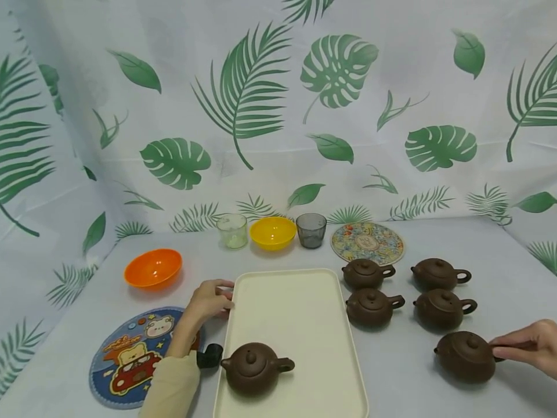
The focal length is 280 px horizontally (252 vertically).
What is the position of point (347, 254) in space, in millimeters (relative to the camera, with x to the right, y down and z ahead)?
(164, 119, 653)

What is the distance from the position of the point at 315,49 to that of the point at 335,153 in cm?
22.2

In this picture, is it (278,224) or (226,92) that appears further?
(278,224)

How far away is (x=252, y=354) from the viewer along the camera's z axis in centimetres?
40.9

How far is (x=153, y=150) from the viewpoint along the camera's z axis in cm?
60.9

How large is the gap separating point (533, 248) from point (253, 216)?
2.197 feet

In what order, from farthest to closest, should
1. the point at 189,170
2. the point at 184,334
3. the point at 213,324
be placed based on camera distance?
the point at 189,170 > the point at 213,324 > the point at 184,334

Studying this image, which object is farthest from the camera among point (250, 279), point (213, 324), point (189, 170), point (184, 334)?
point (189, 170)

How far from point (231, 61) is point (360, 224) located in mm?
515

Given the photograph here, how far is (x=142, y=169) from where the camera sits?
2.119 feet

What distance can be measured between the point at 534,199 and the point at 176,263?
2.628 feet

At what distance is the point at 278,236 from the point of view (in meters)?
0.69

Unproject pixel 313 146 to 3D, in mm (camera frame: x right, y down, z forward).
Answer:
(76, -148, 594)

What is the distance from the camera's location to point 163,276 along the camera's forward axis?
0.61 m

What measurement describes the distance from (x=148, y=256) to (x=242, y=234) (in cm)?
20.7

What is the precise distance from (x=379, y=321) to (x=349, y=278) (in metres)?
0.10

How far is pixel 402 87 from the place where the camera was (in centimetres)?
51.7

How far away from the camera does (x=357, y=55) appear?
0.50 meters

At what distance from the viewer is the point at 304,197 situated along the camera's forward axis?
0.70 meters

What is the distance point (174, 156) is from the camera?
62.0cm

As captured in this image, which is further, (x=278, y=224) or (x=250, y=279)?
(x=278, y=224)

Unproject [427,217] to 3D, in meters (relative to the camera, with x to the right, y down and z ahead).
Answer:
(0.410, 0.025, 0.748)
